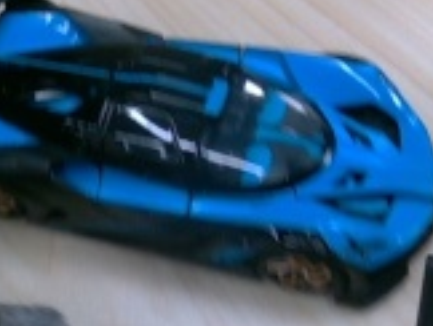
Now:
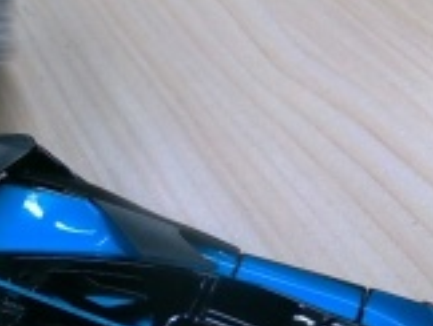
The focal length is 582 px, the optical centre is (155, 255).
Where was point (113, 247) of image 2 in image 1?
[81, 40]
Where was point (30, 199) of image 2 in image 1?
[25, 19]
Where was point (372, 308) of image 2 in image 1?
[247, 59]
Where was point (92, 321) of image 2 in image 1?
[70, 73]
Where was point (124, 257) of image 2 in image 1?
[88, 44]
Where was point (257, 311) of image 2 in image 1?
[170, 55]
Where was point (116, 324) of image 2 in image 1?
[84, 72]
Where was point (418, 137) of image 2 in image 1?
out of view
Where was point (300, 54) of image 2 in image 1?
out of view
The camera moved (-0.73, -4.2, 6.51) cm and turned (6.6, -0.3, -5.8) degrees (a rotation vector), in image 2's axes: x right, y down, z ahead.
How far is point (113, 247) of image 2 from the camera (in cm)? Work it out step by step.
Same point in image 1: (81, 40)
Lens distortion: small
With the camera's turn undone = (81, 40) rotated by (-6.6, 0.3, 5.8) degrees = (105, 107)
Shift in y = 107 - 247 = -140 px
Pixels from centre = 107 - 255 = -148 px
Depth = (focal length · move down - pixels from centre · move ahead) / shift = (582 · (-4.2) - (-148) · 6.51) / (-140) = (-2444.4 - (-963.48)) / (-140) = -1480.92 / (-140) = 10.6 cm
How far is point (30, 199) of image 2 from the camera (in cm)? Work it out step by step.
Same point in image 1: (25, 19)
Lens distortion: small
With the camera's turn undone = (25, 19) rotated by (-6.6, 0.3, 5.8) degrees = (53, 83)
Shift in y = 83 - 199 = -116 px
Pixels from centre = 83 - 255 = -172 px
Depth = (focal length · move down - pixels from centre · move ahead) / shift = (582 · (-4.2) - (-172) · 6.51) / (-116) = (-2444.4 - (-1119.72)) / (-116) = -1324.68 / (-116) = 11.4 cm
